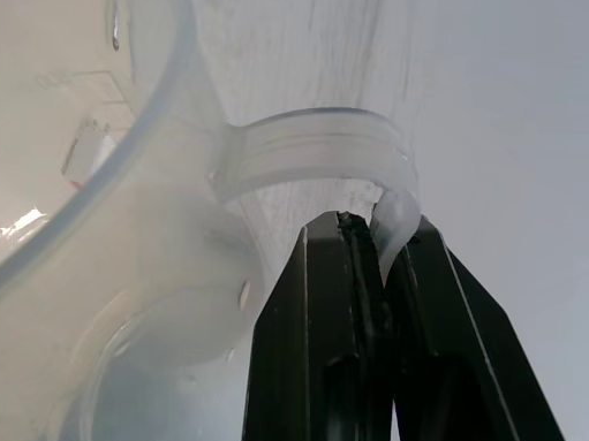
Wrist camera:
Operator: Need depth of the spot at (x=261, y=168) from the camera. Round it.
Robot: 7 centimetres
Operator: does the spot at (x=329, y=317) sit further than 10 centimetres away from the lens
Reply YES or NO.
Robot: NO
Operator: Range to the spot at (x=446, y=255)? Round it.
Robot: 7 centimetres
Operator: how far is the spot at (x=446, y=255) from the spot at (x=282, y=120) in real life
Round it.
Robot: 3 centimetres
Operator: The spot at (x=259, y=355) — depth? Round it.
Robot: 6 centimetres
